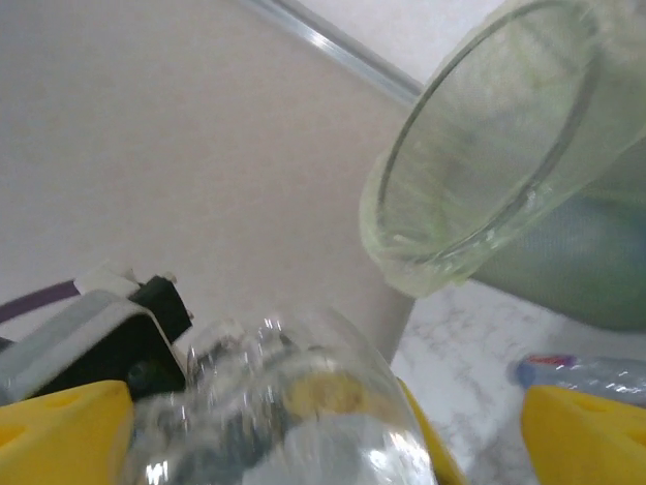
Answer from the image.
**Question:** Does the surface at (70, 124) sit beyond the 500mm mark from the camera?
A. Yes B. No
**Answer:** A

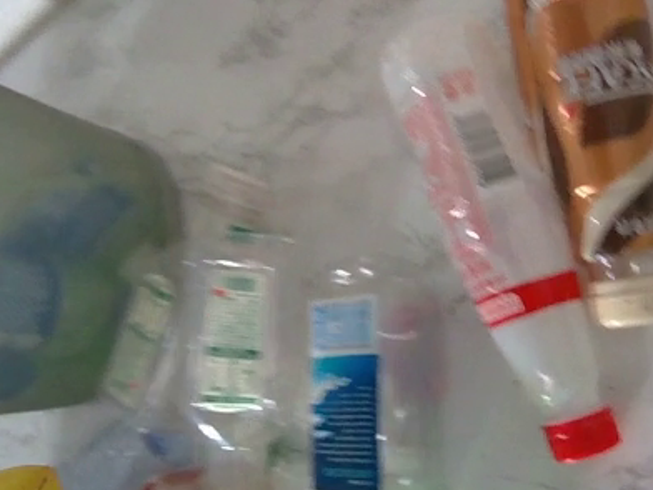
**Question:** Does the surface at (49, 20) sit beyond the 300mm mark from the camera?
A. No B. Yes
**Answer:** B

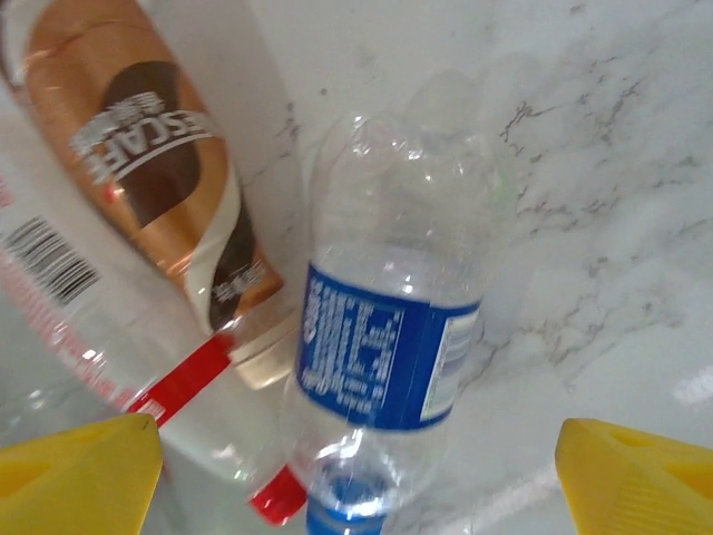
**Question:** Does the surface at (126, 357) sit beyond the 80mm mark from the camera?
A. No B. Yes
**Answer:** B

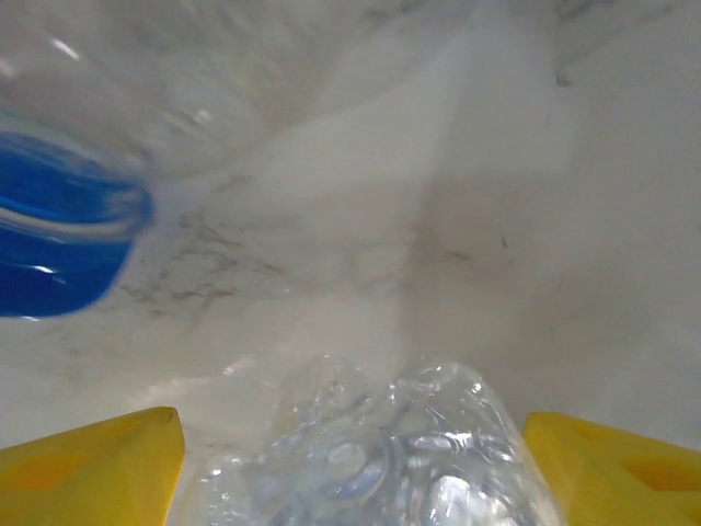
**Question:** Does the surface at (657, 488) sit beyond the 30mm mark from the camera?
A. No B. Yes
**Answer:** B

